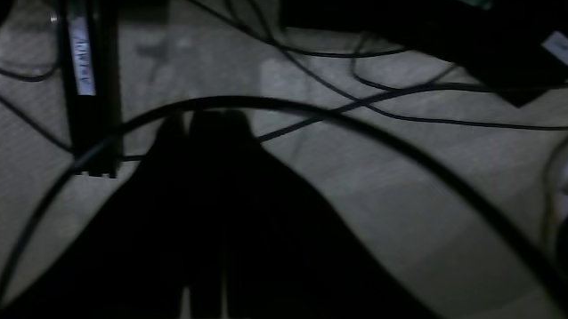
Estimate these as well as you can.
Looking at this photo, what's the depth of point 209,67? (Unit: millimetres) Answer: Around 635 millimetres.
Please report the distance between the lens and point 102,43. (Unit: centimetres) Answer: Around 57.0 centimetres.
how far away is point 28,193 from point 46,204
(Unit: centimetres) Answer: Around 3.4 centimetres.
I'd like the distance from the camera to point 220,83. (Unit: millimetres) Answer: Around 650 millimetres.
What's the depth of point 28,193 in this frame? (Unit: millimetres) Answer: Around 751 millimetres.
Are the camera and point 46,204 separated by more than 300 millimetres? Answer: Yep.
